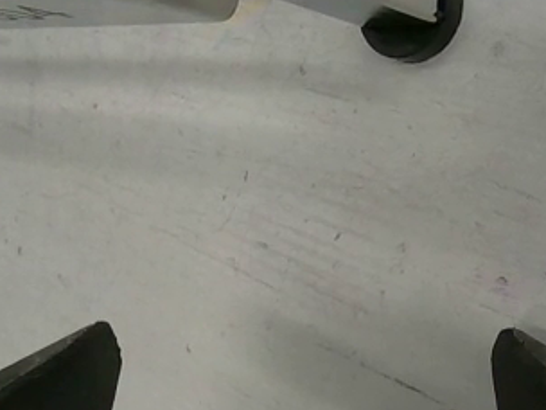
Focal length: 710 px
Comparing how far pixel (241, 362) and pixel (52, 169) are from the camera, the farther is pixel (52, 169).
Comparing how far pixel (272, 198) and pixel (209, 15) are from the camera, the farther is pixel (272, 198).
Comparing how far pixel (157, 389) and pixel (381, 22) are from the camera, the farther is pixel (157, 389).
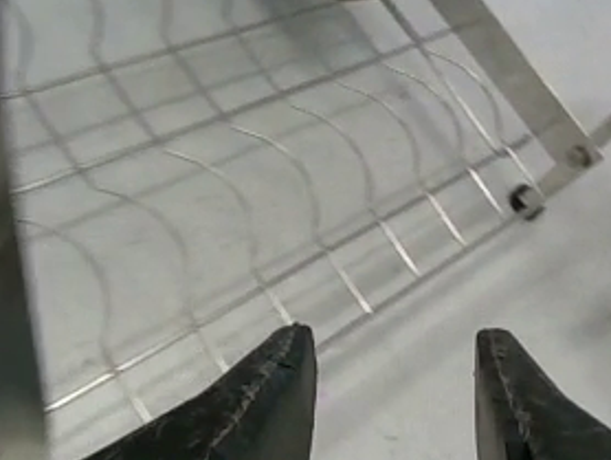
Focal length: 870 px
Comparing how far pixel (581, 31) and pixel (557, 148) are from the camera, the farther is pixel (581, 31).
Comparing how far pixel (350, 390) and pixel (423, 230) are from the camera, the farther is pixel (423, 230).
